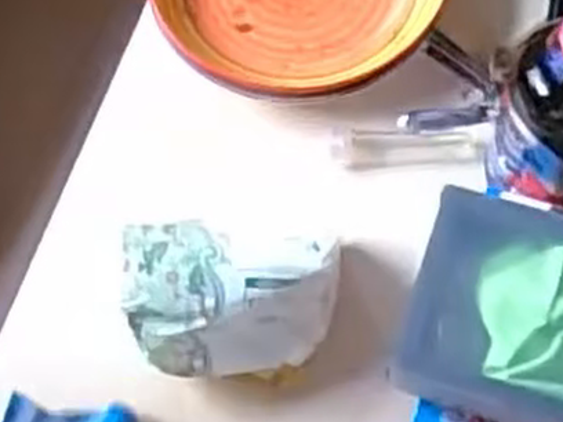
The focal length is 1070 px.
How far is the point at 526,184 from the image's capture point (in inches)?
25.13

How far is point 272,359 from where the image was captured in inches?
23.96

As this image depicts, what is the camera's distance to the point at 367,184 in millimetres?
691

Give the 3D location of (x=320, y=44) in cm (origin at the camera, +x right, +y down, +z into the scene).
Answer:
(2.7, -11.2, 71.4)

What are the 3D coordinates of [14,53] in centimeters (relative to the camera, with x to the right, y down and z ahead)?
(-35.1, -20.7, 137.9)

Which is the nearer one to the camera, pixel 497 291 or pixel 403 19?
pixel 497 291

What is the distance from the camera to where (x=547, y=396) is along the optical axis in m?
0.544

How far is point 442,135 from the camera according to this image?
2.293ft

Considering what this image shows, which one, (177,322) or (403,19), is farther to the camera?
(403,19)

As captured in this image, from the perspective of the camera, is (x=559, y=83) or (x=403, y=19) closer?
(x=559, y=83)

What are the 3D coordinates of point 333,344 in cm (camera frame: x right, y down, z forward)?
(3.2, 8.3, 67.9)

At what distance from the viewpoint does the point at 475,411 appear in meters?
0.560

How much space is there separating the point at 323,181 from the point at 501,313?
0.618ft

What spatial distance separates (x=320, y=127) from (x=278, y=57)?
0.193ft

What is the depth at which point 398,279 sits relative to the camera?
67.1cm

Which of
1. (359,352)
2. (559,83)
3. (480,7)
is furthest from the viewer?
(480,7)

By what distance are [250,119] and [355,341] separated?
16.2cm

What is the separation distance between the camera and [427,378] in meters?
0.538

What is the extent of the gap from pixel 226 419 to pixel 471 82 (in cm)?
27.0

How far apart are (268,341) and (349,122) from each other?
0.545 feet

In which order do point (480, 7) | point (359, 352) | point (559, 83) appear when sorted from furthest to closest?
point (480, 7), point (359, 352), point (559, 83)

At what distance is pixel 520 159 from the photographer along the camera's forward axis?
2.032ft

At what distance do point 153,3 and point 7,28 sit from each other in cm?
72.4
